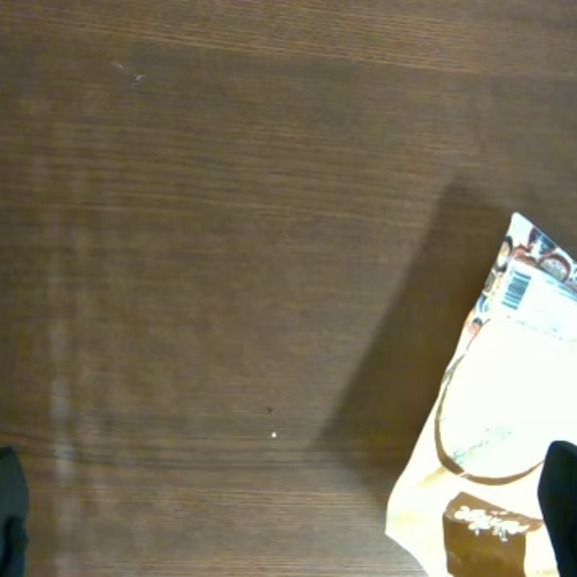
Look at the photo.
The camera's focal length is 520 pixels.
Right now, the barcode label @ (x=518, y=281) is 0.273m from the gripper tips.
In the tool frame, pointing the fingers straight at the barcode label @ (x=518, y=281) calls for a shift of 0.144m right and 0.066m down.
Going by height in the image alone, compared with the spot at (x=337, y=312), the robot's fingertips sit lower.
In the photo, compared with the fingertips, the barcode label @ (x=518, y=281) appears higher.
